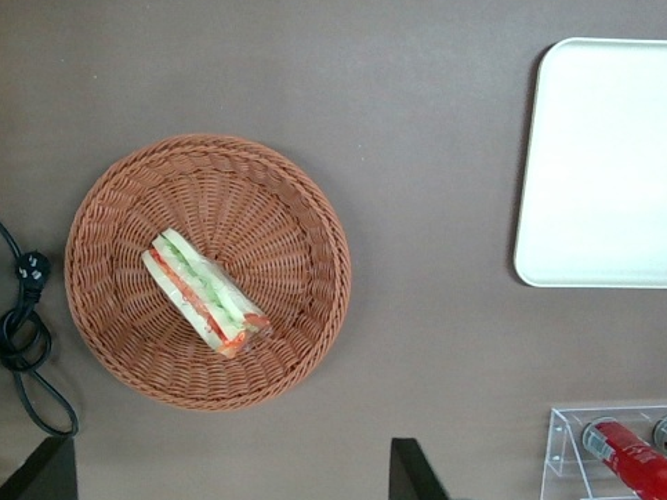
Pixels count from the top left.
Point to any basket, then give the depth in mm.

<108, 212>, 547 mm

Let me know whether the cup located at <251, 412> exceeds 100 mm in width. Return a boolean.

Not in the image.

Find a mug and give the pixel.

Not in this picture.

